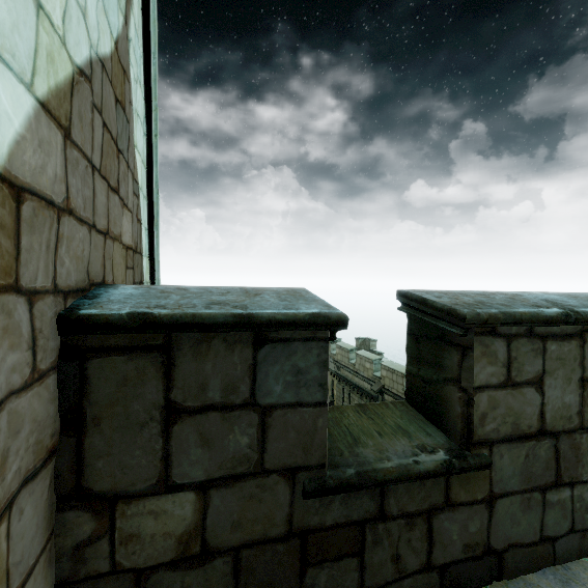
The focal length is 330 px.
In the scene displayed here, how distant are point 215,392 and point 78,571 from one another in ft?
2.96

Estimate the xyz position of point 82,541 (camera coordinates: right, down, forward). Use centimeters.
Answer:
(-89, 104, 141)

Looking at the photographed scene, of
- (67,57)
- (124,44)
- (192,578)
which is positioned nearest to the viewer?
(67,57)

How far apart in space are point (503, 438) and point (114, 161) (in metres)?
3.07

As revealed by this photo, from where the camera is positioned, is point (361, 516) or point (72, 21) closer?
point (72, 21)

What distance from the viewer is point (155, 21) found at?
3291 mm

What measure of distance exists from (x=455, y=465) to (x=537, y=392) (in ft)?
2.43

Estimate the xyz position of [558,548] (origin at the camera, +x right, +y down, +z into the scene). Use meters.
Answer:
(1.69, 1.63, 2.27)

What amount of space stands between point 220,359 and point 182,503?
666 mm

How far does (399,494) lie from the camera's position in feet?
6.15

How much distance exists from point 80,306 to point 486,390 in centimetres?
224

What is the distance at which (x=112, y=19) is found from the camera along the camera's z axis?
2.04 meters

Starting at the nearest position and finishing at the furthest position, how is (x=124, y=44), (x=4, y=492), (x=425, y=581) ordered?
(x=4, y=492) < (x=425, y=581) < (x=124, y=44)

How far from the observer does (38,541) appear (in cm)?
122

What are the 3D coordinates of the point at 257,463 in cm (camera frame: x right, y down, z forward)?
(-18, 81, 163)

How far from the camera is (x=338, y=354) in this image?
24303mm

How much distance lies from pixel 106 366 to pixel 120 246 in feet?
4.63

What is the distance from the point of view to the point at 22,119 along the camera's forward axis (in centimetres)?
98

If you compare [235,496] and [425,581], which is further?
[425,581]

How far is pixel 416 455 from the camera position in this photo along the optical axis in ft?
6.43

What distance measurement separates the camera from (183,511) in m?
1.53

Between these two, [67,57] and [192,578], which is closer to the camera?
[67,57]

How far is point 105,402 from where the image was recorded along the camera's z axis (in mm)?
1407
